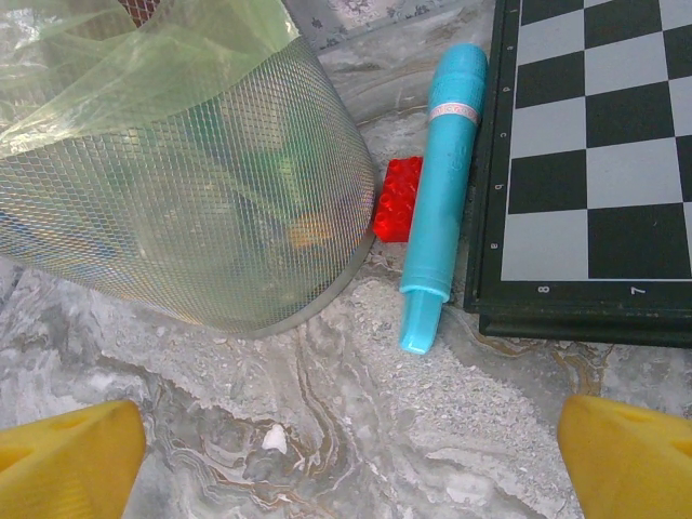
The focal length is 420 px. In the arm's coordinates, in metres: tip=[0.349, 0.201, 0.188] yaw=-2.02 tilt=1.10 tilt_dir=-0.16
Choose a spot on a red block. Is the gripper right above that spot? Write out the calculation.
Red block: at (397, 198)
Spot straight below the gripper: (509, 483)
Error right in the image ≈ -0.034 m
Error up in the image ≈ 0.187 m
Image right, in the arm's axes = (cos(yaw), sin(yaw)) = (cos(-2.02), sin(-2.02)) = (-0.434, -0.901)
Image up, in the arm's axes = (-sin(yaw), cos(yaw)) = (0.901, -0.434)
Move = error right * image right + error up * image up = -0.034 * (-0.434, -0.901) + 0.187 * (0.901, -0.434) = (0.183, -0.051) m
Goal = tip + move = (0.349, 0.201) + (0.183, -0.051) = (0.532, 0.150) m
Distance to move = sqrt(0.183^2 + (-0.051)^2) = 0.190 m
Lined up (within 0.02 m)? 0.190 >= 0.02, so no
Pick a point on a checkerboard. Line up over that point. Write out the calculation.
Checkerboard: at (606, 163)
Spot straight below the gripper: (509, 483)
Error right in the image ≈ 0.091 m
Error up in the image ≈ 0.143 m
Image right, in the arm's axes = (cos(yaw), sin(yaw)) = (cos(-2.02), sin(-2.02)) = (-0.434, -0.901)
Image up, in the arm's axes = (-sin(yaw), cos(yaw)) = (0.901, -0.434)
Move = error right * image right + error up * image up = 0.091 * (-0.434, -0.901) + 0.143 * (0.901, -0.434) = (0.089, -0.144) m
Goal = tip + move = (0.349, 0.201) + (0.089, -0.144) = (0.438, 0.057) m
Distance to move = sqrt(0.089^2 + (-0.144)^2) = 0.169 m
Lined up before moving (within 0.02 m)? 0.169 >= 0.02, so no
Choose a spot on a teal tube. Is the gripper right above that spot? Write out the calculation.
Teal tube: at (441, 183)
Spot straight below the gripper: (509, 483)
Error right in the image ≈ 0.002 m
Error up in the image ≈ 0.174 m
Image right, in the arm's axes = (cos(yaw), sin(yaw)) = (cos(-2.02), sin(-2.02)) = (-0.434, -0.901)
Image up, in the arm's axes = (-sin(yaw), cos(yaw)) = (0.901, -0.434)
Move = error right * image right + error up * image up = 0.002 * (-0.434, -0.901) + 0.174 * (0.901, -0.434) = (0.156, -0.077) m
Goal = tip + move = (0.349, 0.201) + (0.156, -0.077) = (0.505, 0.124) m
Distance to move = sqrt(0.156^2 + (-0.077)^2) = 0.174 m
Lined up (within 0.02 m)? 0.174 >= 0.02, so no
